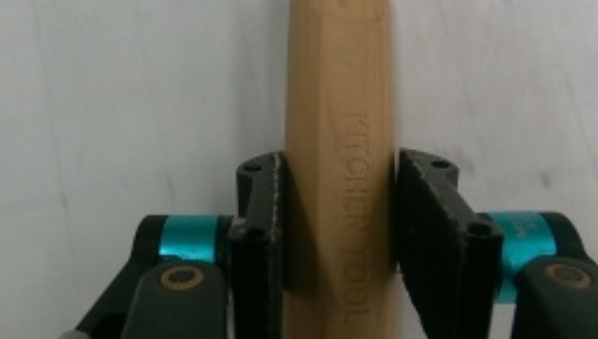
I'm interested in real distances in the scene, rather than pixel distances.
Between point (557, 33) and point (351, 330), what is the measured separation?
3.35 inches

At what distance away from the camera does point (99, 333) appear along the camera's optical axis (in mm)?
65

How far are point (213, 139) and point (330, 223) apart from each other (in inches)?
1.57

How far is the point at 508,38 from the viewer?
0.390 ft

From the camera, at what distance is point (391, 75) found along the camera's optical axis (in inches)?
3.80

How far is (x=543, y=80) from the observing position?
11.7 centimetres

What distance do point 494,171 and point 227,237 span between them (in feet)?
0.219

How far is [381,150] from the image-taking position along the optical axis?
0.300 ft

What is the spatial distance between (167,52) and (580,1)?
98mm

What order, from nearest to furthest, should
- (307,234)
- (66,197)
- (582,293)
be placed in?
(582,293) < (307,234) < (66,197)

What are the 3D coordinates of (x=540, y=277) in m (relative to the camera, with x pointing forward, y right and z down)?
(0.066, 0.031, 0.014)

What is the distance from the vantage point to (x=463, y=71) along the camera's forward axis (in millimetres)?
118

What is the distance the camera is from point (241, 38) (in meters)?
0.119

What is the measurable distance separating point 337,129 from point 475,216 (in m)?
0.029

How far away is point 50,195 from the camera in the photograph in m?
0.112

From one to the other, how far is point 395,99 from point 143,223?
6.5 cm

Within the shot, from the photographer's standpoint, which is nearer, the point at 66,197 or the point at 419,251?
the point at 419,251

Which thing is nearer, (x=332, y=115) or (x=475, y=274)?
(x=475, y=274)

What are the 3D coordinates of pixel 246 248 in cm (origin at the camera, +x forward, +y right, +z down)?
(6.9, -0.7, 1.1)

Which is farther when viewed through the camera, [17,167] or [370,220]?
[17,167]

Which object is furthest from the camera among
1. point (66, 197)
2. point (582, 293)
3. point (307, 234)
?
point (66, 197)

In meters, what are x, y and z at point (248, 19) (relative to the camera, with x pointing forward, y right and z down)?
(0.120, -0.012, -0.035)

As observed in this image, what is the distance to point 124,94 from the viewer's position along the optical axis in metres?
0.116
